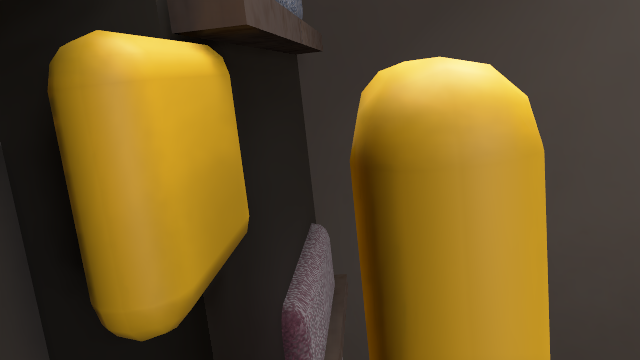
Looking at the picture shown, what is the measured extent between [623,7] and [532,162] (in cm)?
105.9

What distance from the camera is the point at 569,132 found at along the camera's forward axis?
3.454ft

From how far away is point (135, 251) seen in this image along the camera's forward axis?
0.241 meters

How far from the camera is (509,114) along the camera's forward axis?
0.400ft

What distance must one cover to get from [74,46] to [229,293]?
249 millimetres

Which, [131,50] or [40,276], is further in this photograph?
[40,276]

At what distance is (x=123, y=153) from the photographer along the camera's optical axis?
23.3 cm

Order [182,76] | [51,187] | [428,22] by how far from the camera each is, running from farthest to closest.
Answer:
[428,22] → [51,187] → [182,76]

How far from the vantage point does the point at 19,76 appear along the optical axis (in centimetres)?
34.7

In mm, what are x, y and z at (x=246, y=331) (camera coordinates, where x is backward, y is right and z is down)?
(-470, -64, 131)

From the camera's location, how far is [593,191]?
107.2 centimetres

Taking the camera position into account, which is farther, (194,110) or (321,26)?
(321,26)

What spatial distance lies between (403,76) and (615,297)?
117.0 cm

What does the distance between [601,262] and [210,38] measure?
982 mm

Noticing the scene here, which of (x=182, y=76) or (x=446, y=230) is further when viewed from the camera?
(x=182, y=76)

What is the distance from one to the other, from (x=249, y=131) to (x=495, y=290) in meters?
0.446

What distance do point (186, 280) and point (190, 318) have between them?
4.86 inches

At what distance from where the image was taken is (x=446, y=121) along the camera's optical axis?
0.120 meters

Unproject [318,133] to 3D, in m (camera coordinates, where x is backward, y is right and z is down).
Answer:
(-1.094, -0.003, -0.094)

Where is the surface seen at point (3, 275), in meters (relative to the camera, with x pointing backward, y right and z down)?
(-0.349, -0.204, 0.062)

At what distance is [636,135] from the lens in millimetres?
1044

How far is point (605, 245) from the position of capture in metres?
1.092

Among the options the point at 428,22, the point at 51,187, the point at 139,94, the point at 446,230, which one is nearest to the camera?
the point at 446,230
